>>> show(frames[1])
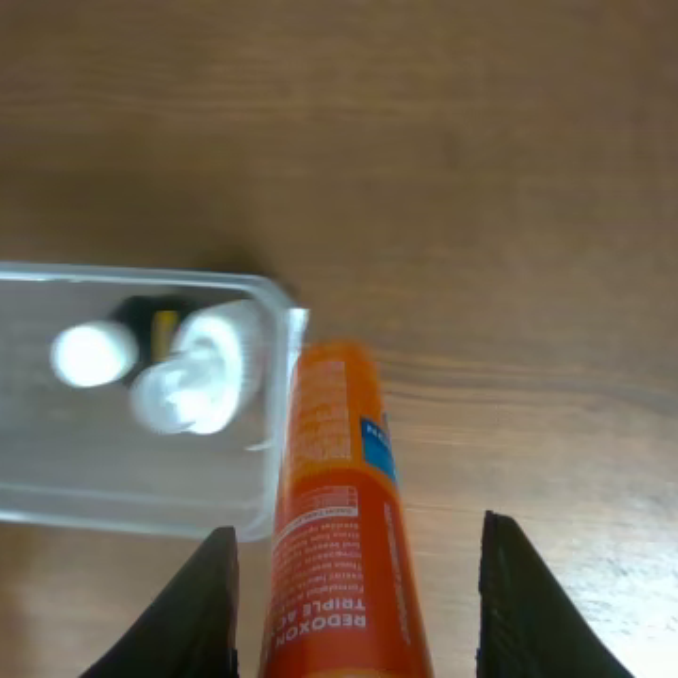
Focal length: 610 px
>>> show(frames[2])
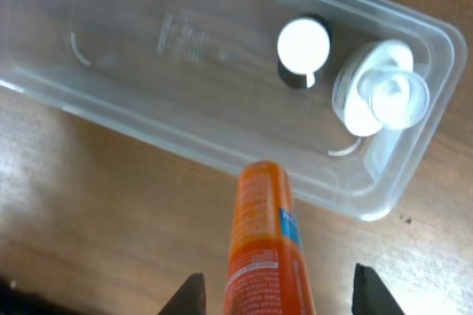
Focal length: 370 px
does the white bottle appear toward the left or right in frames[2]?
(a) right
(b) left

(a)

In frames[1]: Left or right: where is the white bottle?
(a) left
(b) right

(a)

